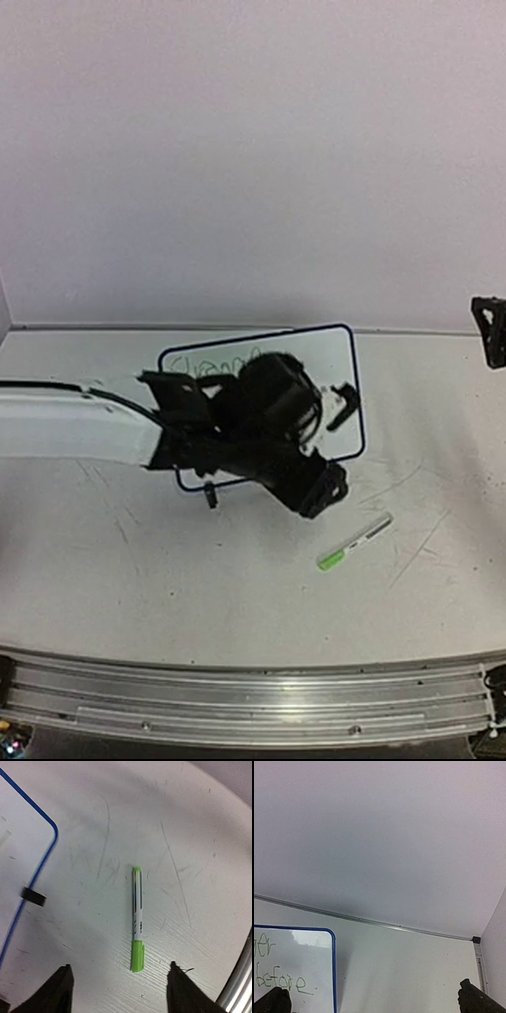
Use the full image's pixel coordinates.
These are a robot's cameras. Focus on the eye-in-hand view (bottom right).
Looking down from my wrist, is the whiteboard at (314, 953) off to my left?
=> Yes
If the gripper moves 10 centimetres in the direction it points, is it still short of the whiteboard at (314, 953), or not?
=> Yes
